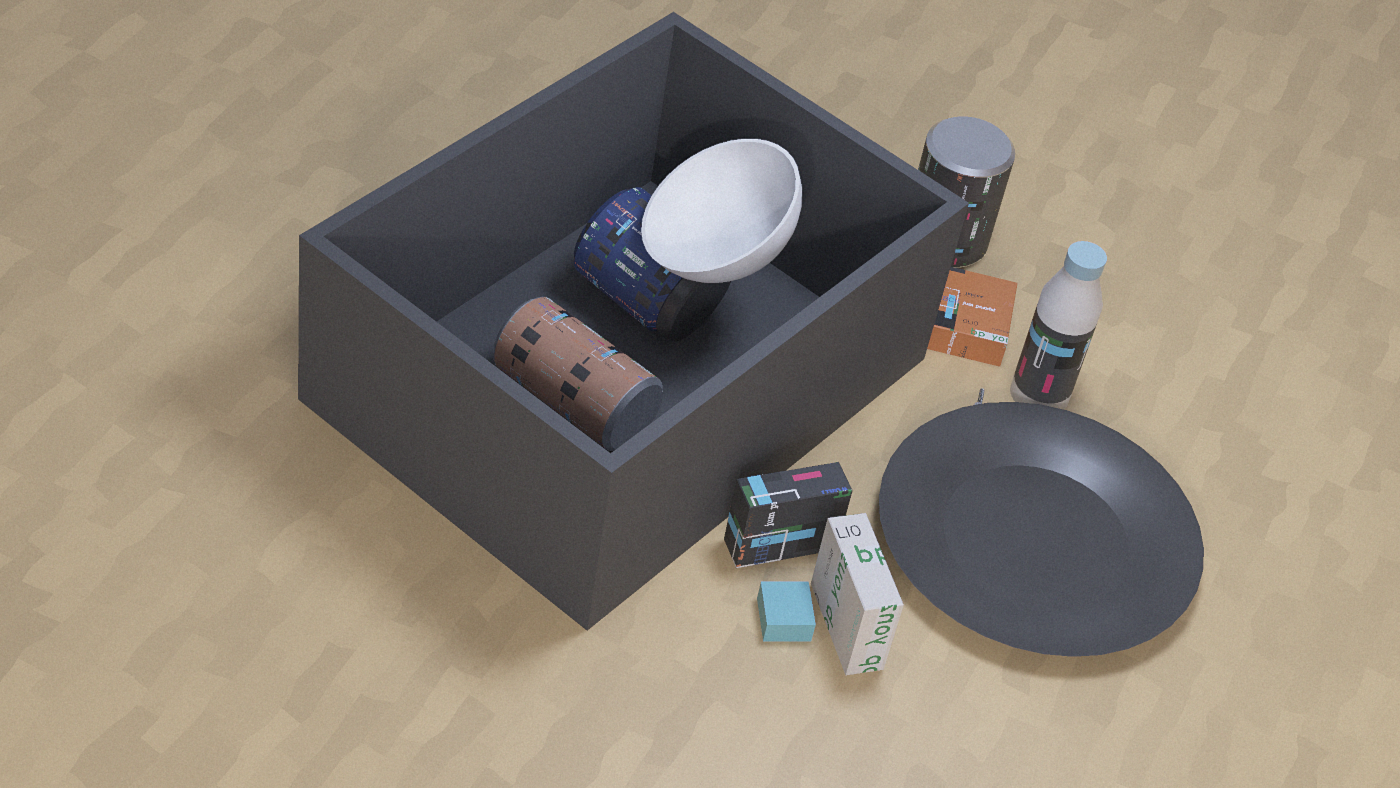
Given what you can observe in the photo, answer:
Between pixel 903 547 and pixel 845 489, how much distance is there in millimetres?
74

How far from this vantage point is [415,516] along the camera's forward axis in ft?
5.540

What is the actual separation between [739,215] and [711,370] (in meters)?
0.125

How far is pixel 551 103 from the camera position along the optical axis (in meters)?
1.771

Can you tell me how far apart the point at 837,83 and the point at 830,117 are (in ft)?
1.024

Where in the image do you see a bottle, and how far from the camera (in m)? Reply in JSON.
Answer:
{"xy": [1061, 329], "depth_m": 1.774}

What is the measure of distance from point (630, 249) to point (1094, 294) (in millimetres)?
357

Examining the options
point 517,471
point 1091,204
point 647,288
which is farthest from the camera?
point 1091,204

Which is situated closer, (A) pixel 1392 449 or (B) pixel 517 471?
(B) pixel 517 471

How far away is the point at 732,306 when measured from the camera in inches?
73.94

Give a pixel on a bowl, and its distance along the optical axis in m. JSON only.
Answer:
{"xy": [724, 211], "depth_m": 1.806}

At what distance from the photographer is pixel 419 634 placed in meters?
1.616

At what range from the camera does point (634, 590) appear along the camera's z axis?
1664 millimetres

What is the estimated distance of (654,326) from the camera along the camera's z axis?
1.816 metres

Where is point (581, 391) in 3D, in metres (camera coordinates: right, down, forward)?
(-0.088, -0.002, 1.719)

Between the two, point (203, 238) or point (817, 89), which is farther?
point (817, 89)

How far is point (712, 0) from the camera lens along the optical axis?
85.03 inches

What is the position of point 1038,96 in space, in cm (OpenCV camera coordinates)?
(31.0, -27.3, 212.4)

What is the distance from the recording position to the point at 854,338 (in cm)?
172.1
